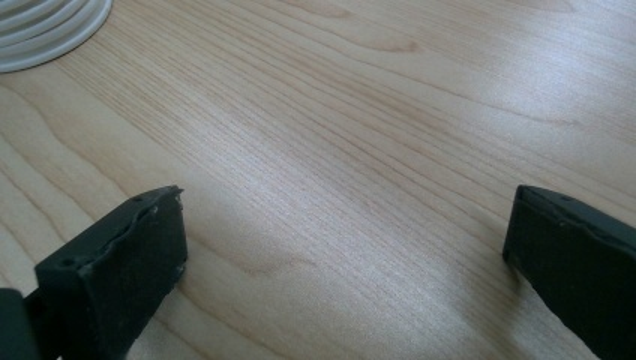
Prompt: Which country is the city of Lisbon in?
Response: Portugal

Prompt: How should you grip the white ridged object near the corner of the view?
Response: Gently, by its rim

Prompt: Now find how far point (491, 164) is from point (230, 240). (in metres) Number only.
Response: 0.088

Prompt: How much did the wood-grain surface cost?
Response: I can't tell from the photo

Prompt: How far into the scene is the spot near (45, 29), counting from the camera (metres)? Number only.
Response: 0.122

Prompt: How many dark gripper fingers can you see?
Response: Two

